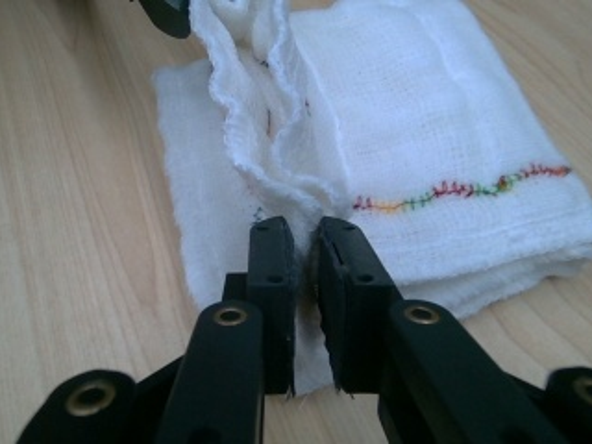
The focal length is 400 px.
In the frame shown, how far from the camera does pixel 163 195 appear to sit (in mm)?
156

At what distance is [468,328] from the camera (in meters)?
0.141

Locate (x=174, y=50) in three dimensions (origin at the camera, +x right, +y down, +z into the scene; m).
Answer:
(-0.061, -0.086, 0.197)

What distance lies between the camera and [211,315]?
0.066 metres

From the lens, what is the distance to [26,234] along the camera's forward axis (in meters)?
0.144

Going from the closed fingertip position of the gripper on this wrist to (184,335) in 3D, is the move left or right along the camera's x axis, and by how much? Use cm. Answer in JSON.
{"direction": "left", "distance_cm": 3.8}

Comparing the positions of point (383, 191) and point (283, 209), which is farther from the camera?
point (383, 191)

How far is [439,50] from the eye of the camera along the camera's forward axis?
0.158 m

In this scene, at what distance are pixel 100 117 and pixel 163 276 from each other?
8.4 centimetres

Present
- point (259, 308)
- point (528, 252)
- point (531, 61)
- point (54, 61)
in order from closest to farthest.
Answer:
point (259, 308) < point (528, 252) < point (54, 61) < point (531, 61)

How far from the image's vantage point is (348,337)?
75mm

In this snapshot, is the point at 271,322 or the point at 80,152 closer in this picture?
the point at 271,322

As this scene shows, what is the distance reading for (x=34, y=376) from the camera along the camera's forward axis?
12.1 cm

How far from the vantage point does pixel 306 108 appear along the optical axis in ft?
0.419

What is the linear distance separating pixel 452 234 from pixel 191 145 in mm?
102

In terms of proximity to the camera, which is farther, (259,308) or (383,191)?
(383,191)

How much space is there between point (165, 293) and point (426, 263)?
0.088 metres

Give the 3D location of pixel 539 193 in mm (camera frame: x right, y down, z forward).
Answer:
(80, -9, 138)

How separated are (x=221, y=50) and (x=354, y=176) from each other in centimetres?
5.5

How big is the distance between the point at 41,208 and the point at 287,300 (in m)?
0.125

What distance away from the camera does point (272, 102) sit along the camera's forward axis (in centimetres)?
12.0

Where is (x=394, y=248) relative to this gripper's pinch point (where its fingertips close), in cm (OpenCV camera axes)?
(3.1, 0.2, 2.0)

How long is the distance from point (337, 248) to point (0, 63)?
0.654 feet

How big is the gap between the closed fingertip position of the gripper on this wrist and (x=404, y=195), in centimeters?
4.6

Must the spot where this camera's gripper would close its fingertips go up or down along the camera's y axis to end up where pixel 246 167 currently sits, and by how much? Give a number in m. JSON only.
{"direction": "up", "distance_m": 0.020}

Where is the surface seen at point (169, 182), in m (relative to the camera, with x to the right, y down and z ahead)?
(-0.050, -0.016, 0.156)

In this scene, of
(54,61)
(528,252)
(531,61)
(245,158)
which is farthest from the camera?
(531,61)
